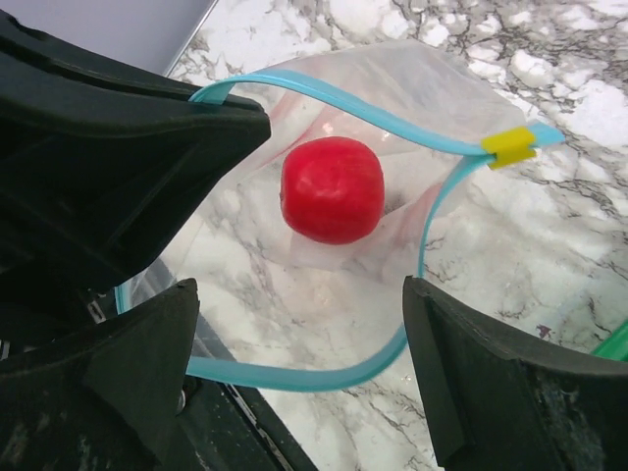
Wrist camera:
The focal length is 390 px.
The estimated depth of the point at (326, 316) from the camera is 35 cm.
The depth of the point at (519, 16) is 32 cm.
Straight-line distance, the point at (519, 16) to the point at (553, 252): 20 cm.
